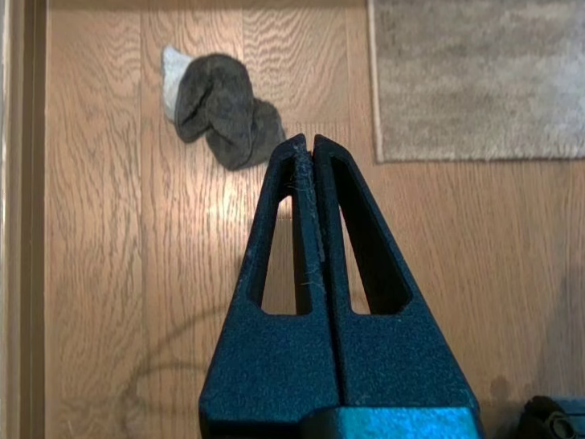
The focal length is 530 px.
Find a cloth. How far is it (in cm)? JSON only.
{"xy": [221, 109], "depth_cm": 56.5}
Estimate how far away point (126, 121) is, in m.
0.637
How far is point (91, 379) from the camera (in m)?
0.617
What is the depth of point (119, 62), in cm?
64.1
